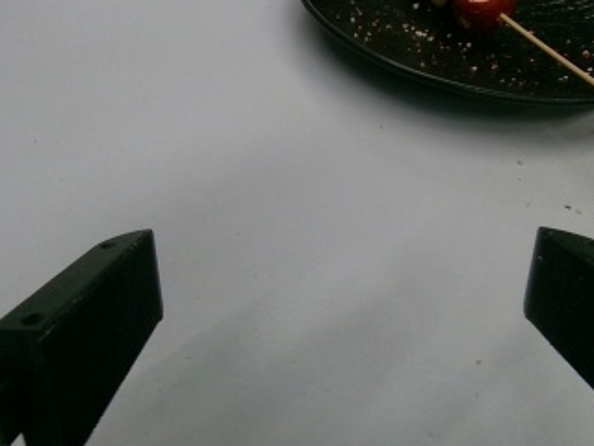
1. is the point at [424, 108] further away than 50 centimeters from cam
no
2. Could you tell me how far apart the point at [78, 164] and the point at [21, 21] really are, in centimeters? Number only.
12.6
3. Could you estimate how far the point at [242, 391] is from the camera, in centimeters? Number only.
11.6
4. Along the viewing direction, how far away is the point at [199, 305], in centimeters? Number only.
13.0
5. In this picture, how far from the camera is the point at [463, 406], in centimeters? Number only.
11.6
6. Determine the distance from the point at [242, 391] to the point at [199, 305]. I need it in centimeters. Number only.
3.0
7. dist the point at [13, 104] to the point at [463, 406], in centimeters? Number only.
21.7
